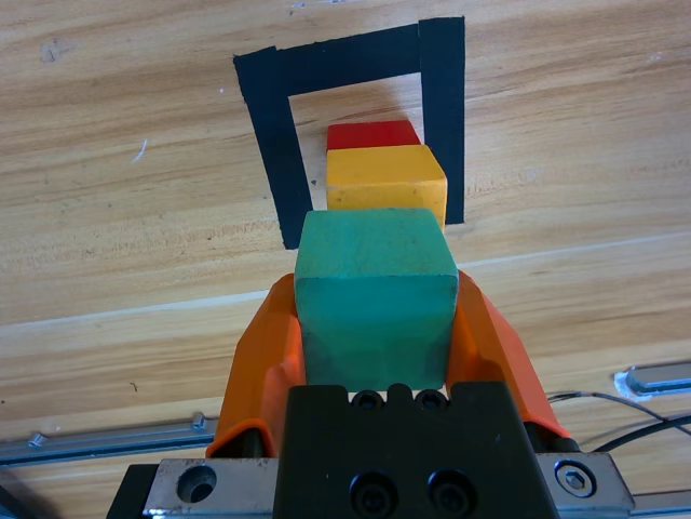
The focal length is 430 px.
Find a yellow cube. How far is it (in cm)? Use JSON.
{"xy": [387, 175], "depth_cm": 14.5}
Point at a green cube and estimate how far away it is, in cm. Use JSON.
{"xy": [375, 269], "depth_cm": 11.0}
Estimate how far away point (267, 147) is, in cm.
21.3
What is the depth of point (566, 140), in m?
0.213
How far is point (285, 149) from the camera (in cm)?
21.3
